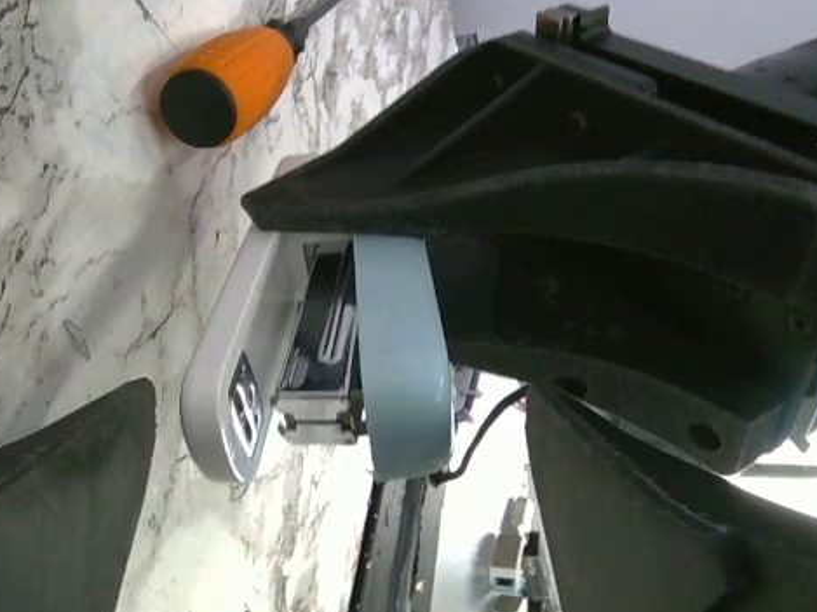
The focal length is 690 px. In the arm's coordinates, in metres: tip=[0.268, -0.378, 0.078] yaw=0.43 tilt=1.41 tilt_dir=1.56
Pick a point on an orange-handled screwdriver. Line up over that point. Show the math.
Orange-handled screwdriver: at (222, 89)
Spot straight below the gripper: (106, 407)
Gap right in the image: about 0.001 m
Gap up in the image: about 0.083 m
Image right, in the arm's axes = (cos(yaw), sin(yaw)) = (cos(0.43), sin(0.43)) = (0.909, 0.417)
Image up, in the arm's axes = (-sin(yaw), cos(yaw)) = (-0.417, 0.909)
Move = gap right * image right + gap up * image up = 0.001 * (0.909, 0.417) + 0.083 * (-0.417, 0.909) = (-0.034, 0.076) m
New position = tip + move = (0.268, -0.378) + (-0.034, 0.076) = (0.234, -0.302) m
Distance to move = sqrt((-0.034)^2 + 0.076^2) = 0.083 m
Lined up before the move (within 0.02 m)? 0.083 >= 0.02, so no
